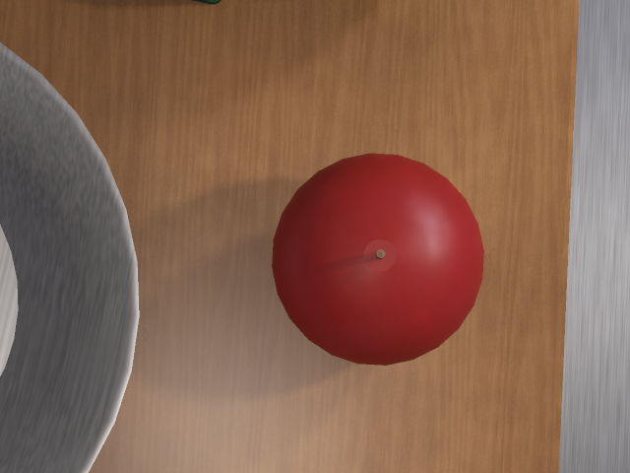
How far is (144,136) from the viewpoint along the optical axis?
531mm

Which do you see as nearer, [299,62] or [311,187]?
[311,187]

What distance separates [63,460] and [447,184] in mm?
152

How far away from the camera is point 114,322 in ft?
1.664

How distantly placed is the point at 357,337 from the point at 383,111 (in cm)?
9.2

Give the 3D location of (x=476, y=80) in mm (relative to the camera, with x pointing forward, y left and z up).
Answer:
(530, -55, 53)

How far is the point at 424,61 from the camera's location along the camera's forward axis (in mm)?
531

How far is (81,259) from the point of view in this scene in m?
0.514

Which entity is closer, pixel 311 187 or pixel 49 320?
pixel 311 187

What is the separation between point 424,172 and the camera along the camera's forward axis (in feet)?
1.585

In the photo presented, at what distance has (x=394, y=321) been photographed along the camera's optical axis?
470mm

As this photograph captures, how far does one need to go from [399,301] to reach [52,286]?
0.405ft

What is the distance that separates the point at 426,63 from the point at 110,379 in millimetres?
149

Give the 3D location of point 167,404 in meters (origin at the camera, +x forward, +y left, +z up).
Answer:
(0.526, 0.049, -0.056)

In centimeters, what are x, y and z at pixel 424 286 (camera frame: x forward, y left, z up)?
(46.8, -3.3, -1.5)

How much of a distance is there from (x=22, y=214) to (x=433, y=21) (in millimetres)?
153

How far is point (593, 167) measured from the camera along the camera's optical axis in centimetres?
146.7

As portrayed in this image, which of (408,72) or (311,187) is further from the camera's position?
(408,72)

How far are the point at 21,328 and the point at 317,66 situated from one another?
13.3 cm

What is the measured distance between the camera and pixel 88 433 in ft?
1.655

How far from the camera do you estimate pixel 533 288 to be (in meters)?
0.526
